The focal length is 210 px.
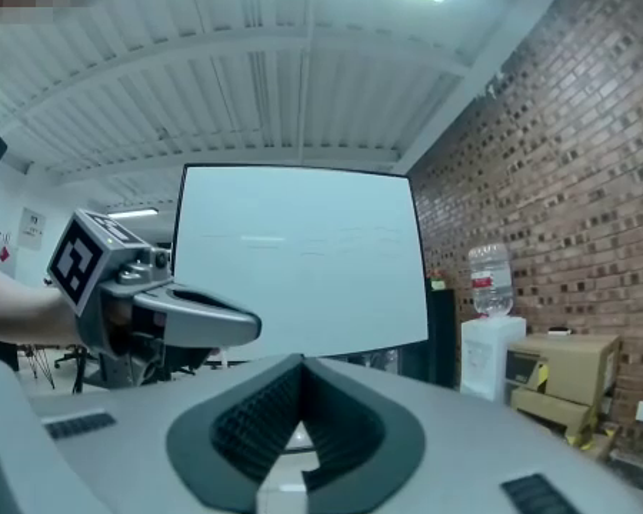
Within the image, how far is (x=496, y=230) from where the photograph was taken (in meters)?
1.31

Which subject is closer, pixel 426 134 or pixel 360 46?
pixel 360 46

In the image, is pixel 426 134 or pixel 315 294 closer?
pixel 315 294

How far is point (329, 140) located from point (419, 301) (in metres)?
2.22

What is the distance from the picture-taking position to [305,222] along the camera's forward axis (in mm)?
931

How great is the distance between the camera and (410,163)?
2317 millimetres

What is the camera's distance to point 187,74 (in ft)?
4.11

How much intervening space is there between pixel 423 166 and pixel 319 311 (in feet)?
6.59

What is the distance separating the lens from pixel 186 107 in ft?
5.26

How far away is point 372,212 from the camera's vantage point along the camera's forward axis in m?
1.02

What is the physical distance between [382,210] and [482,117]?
123.1cm

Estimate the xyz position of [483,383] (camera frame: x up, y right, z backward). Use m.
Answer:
(-0.731, 0.933, -1.003)

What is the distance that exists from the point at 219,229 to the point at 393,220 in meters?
0.82

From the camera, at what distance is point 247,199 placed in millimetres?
881

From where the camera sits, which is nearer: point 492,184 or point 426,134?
point 492,184

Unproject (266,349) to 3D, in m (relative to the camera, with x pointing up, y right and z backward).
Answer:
(-0.368, -0.212, -0.805)

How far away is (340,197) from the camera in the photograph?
994 millimetres
